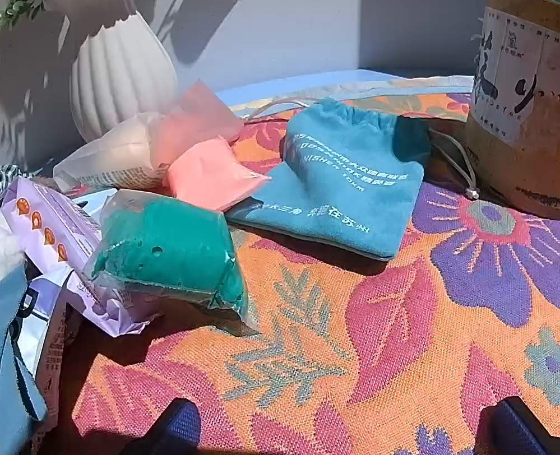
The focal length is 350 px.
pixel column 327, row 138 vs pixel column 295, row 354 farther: Pixel column 327, row 138
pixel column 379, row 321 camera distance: 12.7 cm
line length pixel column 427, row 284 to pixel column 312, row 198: 7.1 cm
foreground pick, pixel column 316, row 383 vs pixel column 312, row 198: Pixel column 316, row 383
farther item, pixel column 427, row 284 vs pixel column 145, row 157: Pixel column 145, row 157
